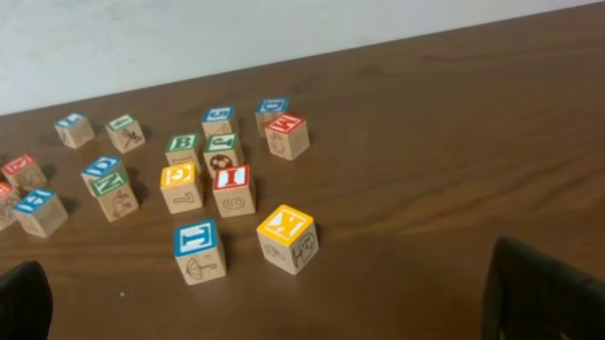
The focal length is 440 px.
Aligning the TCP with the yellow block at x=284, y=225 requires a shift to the right.
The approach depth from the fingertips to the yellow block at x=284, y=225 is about 18 cm.
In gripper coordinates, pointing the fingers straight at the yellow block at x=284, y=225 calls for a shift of 2 cm right and 11 cm down.
